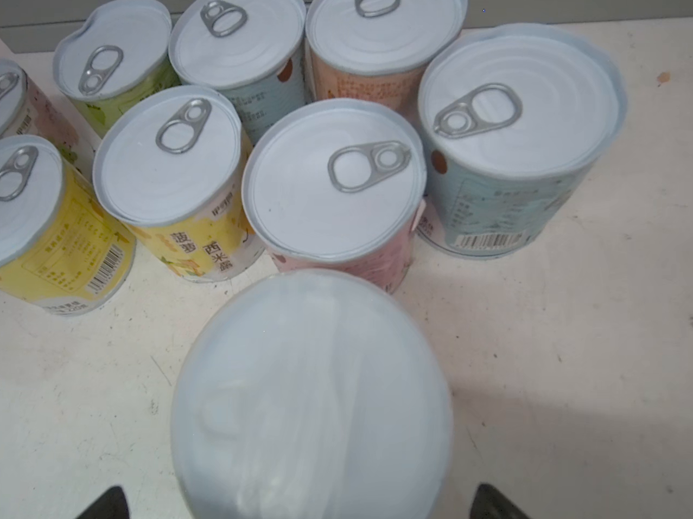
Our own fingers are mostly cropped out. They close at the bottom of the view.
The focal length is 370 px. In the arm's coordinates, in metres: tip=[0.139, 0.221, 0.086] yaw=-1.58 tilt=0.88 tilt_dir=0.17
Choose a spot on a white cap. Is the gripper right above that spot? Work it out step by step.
White cap: pixel (312, 417)
Spot straight below the gripper: (289, 506)
Error right in the image ≈ 0.008 m
Error up in the image ≈ 0.020 m
Image right, in the arm's axes = (cos(yaw), sin(yaw)) = (cos(-1.58), sin(-1.58)) = (-0.009, -1.000)
Image up, in the arm's axes = (-sin(yaw), cos(yaw)) = (1.000, -0.009)
Move = error right × image right + error up × image up = 0.008 × (-0.009, -1.000) + 0.020 × (1.000, -0.009) = (0.020, -0.008) m
Goal = tip + move = (0.139, 0.221) + (0.020, -0.008) = (0.159, 0.213) m
Length of the move = √(0.020² + (-0.008)²) = 0.022 m
Lined up (within 0.02 m)? 0.022 ≥ 0.02, so no
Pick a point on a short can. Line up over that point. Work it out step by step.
Short can: pixel (23, 229)
Spot straight below the gripper: (289, 506)
Error right in the image ≈ -0.132 m
Error up in the image ≈ 0.106 m
Image right, in the arm's axes = (cos(yaw), sin(yaw)) = (cos(-1.58), sin(-1.58)) = (-0.009, -1.000)
Image up, in the arm's axes = (-sin(yaw), cos(yaw)) = (1.000, -0.009)
Move = error right × image right + error up × image up = -0.132 × (-0.009, -1.000) + 0.106 × (1.000, -0.009) = (0.107, 0.131) m
Goal = tip + move = (0.139, 0.221) + (0.107, 0.131) = (0.246, 0.352) m
Length of the move = √(0.107² + 0.131²) = 0.169 m
Lined up before moving (within 0.02 m)? 0.169 ≥ 0.02, so no
